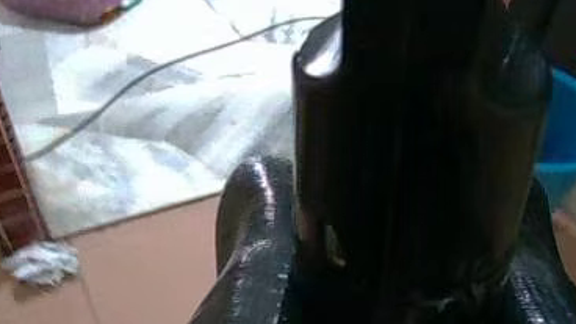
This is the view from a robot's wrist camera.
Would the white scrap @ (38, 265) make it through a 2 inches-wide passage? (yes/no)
no
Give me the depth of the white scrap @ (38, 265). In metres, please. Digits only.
0.97
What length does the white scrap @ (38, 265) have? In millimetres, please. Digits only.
112
